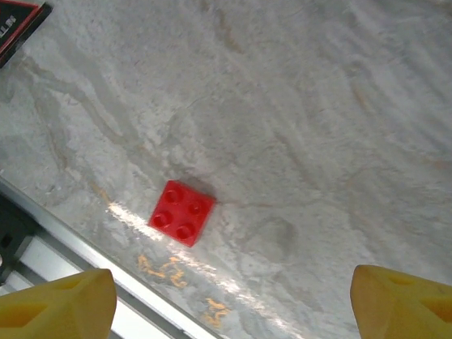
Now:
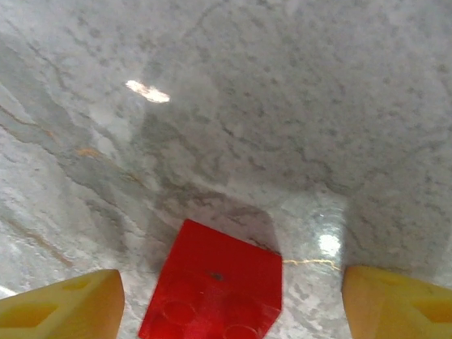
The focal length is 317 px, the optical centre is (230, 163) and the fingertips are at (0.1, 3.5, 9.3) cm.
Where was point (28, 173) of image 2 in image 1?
[111, 158]
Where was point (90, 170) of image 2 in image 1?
[139, 157]
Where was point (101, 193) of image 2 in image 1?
[141, 168]
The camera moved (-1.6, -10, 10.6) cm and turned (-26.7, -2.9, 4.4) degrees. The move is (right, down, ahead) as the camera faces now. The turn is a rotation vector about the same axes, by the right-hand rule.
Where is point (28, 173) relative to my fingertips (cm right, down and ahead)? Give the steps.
Same point in image 1: (111, 158)
Lens distortion: small
Without the rotation = (111, 158) rotated by (26.7, 2.9, -4.4) degrees = (110, 9)
Parallax in y = 9 − 173 = -164 px
Pixels from centre = 9 − 163 = -154 px
Depth = (focal length × move down − pixels from centre × move ahead) ÷ parallax = (317 × (-10) − (-154) × 10.6) ÷ (-164) = (-3170 − (-1632.4)) ÷ (-164) = -1537.6 ÷ (-164) = 9.4 cm
Right of the camera = (x − centre x) × depth ÷ focal length = (28 − 230) × 9.4 ÷ 317 = -6.0 cm
Down from the camera = (y − centre y) × depth ÷ focal length = (173 − 163) × 9.4 ÷ 317 = 0.3 cm
Offset = (right, down, depth) − fingertips = (-6.0, 0.3, 9.4) − (0.1, 3.5, 9.3) = (-6.1, -3.2, 0.1) cm
If I closed now, would that point be between the fingertips? no
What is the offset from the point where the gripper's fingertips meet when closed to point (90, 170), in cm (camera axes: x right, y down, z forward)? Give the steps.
Same point in image 1: (139, 157)
Lens distortion: small
Without the rotation = (139, 157) rotated by (26.7, 2.9, -4.4) degrees = (140, 5)
Parallax in y = 5 − 170 = -165 px
Pixels from centre = 5 − 163 = -158 px
Depth = (focal length × move down − pixels from centre × move ahead) ÷ parallax = (317 × (-10) − (-158) × 10.6) ÷ (-165) = (-3170 − (-1674.8)) ÷ (-165) = -1495.2 ÷ (-165) = 9.1 cm
Right of the camera = (x − centre x) × depth ÷ focal length = (90 − 230) × 9.1 ÷ 317 = -4.0 cm
Down from the camera = (y − centre y) × depth ÷ focal length = (170 − 163) × 9.1 ÷ 317 = 0.2 cm
Offset = (right, down, depth) − fingertips = (-4.0, 0.2, 9.1) − (0.1, 3.5, 9.3) = (-4.1, -3.3, -0.2) cm
If I closed now, would that point be between the fingertips? no
